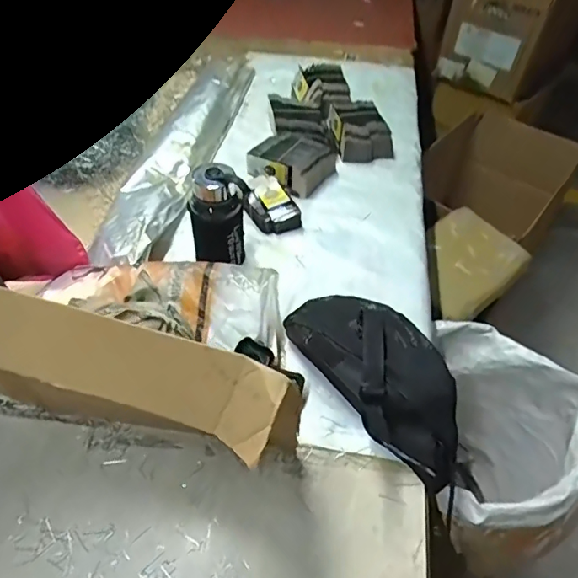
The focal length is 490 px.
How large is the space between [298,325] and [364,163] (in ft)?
1.658

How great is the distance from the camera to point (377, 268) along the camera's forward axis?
82.9 cm

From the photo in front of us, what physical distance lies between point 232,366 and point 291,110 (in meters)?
0.774

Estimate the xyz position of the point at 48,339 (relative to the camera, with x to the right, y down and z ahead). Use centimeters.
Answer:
(-23.1, 4.9, 47.0)

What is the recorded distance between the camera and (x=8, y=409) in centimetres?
66.5

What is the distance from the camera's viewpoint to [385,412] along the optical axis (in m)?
0.601

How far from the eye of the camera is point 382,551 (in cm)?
54.1

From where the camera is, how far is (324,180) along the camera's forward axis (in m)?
1.004

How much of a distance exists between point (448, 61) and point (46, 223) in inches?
63.56

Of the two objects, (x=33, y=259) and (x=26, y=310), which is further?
(x=33, y=259)

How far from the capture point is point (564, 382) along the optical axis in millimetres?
814

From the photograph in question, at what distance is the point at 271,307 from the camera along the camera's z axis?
705 mm

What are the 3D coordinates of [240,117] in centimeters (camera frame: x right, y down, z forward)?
(-11.3, -40.0, 114.1)

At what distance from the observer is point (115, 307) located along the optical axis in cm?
58.3

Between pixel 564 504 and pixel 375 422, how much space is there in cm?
32.5

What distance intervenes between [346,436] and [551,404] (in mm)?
447

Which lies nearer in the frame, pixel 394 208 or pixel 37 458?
pixel 37 458

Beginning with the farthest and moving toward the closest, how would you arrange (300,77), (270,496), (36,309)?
1. (300,77)
2. (270,496)
3. (36,309)

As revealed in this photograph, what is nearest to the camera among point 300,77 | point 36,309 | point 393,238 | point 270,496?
point 36,309

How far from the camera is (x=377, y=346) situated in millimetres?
607

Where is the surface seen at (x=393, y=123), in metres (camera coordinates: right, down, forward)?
(0.249, -0.395, 1.170)

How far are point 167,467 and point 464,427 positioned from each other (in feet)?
2.429

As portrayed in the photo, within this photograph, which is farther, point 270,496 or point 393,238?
point 393,238
